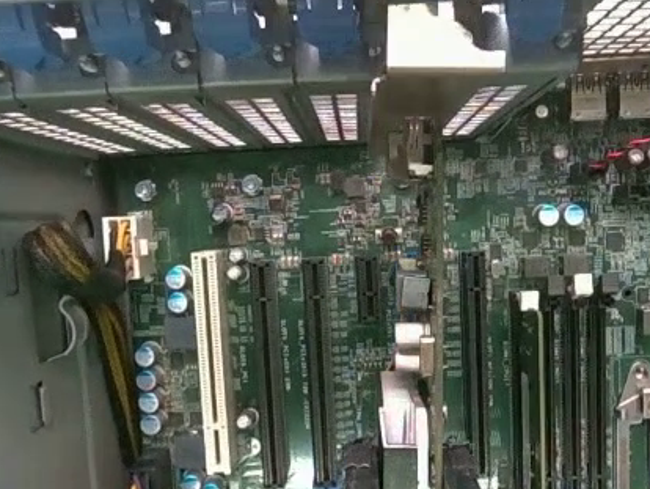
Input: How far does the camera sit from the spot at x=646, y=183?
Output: about 233 mm
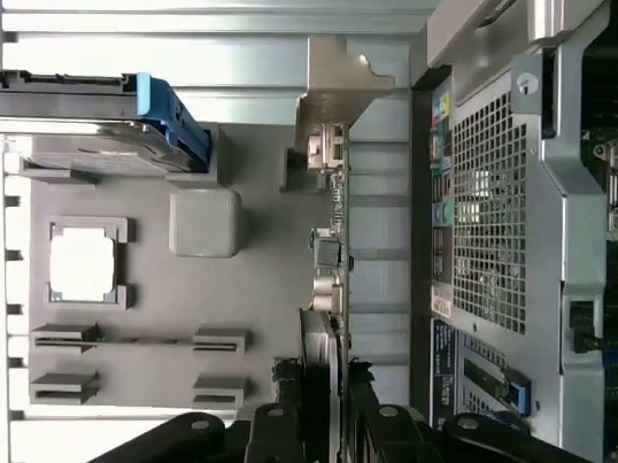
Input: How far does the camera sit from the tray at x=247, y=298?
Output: about 326 mm
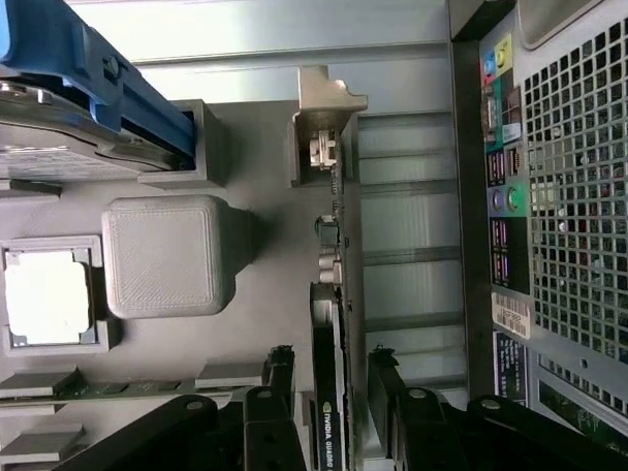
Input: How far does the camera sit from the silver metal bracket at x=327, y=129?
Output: about 148 mm
